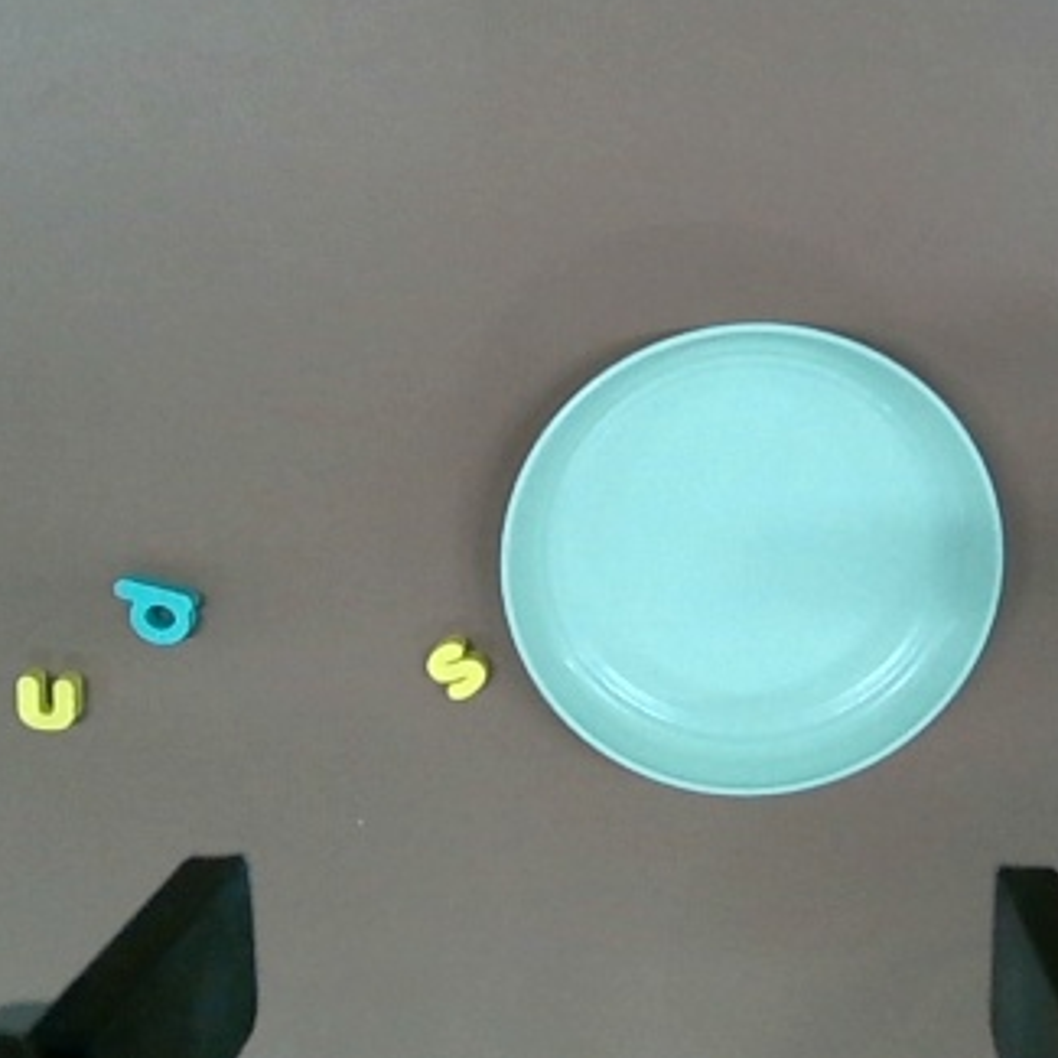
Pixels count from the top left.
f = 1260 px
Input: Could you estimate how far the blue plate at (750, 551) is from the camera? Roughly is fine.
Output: The estimated depth of the blue plate at (750, 551) from the camera is 51 cm.
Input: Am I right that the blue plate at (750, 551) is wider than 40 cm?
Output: No
